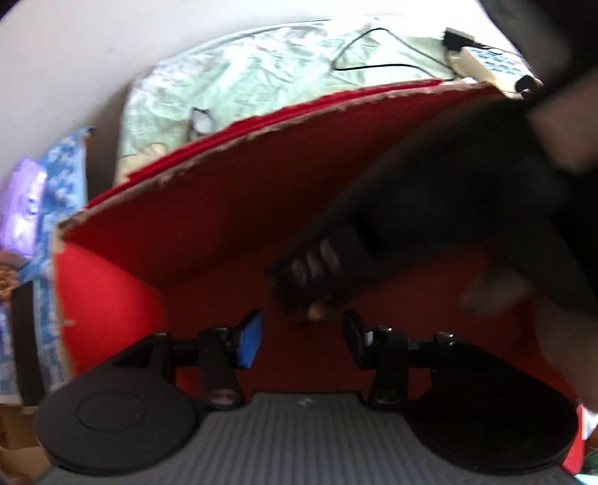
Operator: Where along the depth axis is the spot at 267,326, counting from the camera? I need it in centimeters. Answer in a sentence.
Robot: I'd estimate 21.2 cm.
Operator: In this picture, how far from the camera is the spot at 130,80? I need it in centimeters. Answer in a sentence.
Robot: I'd say 36.9 cm.
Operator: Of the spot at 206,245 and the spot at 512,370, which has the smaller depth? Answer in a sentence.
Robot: That would be the spot at 512,370.
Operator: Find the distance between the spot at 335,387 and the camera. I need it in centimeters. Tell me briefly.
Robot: About 19.6 cm from the camera.
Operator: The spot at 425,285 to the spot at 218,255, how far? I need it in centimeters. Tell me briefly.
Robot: Somewhere around 17.3 cm.
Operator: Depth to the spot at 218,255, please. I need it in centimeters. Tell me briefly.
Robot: Around 20.8 cm.
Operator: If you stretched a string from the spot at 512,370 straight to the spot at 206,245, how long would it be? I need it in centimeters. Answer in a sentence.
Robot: That's roughly 18.6 cm.
